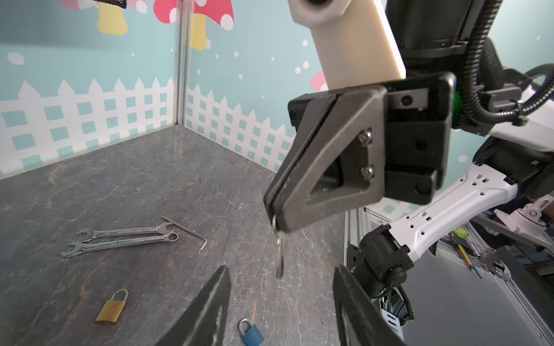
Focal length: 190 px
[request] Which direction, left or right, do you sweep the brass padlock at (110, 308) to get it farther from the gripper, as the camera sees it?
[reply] Left
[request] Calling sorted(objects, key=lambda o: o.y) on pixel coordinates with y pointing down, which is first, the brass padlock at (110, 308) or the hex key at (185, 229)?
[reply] The hex key
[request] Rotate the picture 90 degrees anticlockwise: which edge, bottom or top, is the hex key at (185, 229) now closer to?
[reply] Bottom
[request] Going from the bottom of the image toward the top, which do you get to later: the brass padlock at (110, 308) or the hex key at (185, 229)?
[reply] The hex key
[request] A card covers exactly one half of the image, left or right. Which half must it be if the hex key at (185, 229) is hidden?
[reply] Left
